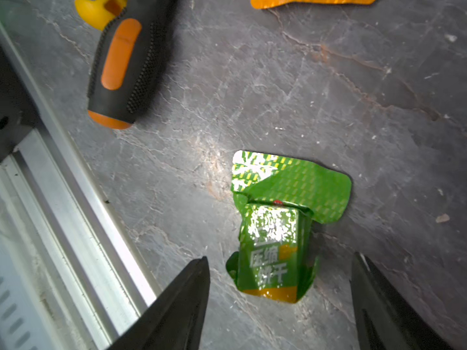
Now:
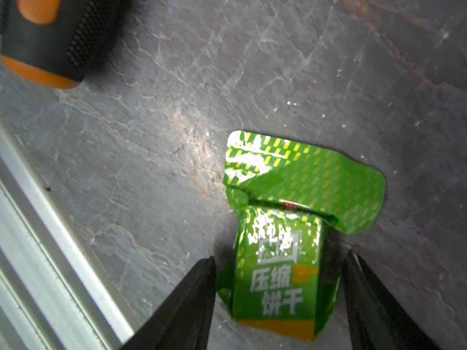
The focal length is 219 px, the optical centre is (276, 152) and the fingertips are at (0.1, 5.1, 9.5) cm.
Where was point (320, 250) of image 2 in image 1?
[298, 234]
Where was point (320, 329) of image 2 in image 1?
[302, 295]
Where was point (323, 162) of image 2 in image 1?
[302, 170]
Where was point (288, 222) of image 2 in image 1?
[275, 214]
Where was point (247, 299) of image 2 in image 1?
[247, 273]
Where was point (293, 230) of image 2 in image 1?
[279, 220]
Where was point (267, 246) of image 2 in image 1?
[261, 233]
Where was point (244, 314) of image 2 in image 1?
[245, 285]
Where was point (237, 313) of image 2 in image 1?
[241, 284]
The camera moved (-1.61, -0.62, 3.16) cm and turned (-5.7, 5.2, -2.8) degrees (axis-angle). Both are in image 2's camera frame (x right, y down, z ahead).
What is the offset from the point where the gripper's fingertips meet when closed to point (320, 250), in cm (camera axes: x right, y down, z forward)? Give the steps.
In image 1: (298, 234)
Lens distortion: small
With the camera's turn undone = (298, 234) rotated by (5.7, -5.2, 2.8) degrees = (274, 210)
Shift in x = 274 − 320 = -46 px
Pixels from centre = 274 − 276 = -2 px
Depth = (focal length × move right − pixels from centre × move ahead) ÷ shift = (219 × (-1.61) − (-2) × 3.16) ÷ (-46) = (-352.59 − (-6.32)) ÷ (-46) = -346.27 ÷ (-46) = 7.5 cm
Right of the camera ≈ 1.5 cm
Down from the camera ≈ 3.2 cm
From the fingertips = (right, down, depth) − fingertips = (1.5, 3.2, 7.5) − (0.1, 5.1, 9.5) = (1.4, -1.9, -2.0) cm
Is that point where the fingertips would close? no
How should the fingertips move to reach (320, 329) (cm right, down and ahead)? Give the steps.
In image 1: (302, 295)
Lens distortion: small
With the camera's turn undone = (302, 295) rotated by (5.7, -5.2, 2.8) degrees = (275, 266)
Shift in y = 266 − 329 = -63 px
Pixels from centre = 266 − 152 = 114 px
Depth = (focal length × move down − pixels from centre × move ahead) ÷ shift = (219 × (-0.62) − 114 × 3.16) ÷ (-63) = (-135.78 − 360.24) ÷ (-63) = -496.02 ÷ (-63) = 7.9 cm
Right of the camera ≈ 1.6 cm
Down from the camera ≈ 6.0 cm
From the fingertips = (right, down, depth) − fingertips = (1.6, 6.0, 7.9) − (0.1, 5.1, 9.5) = (1.5, 0.9, -1.6) cm
Is that point where the fingertips would close? yes
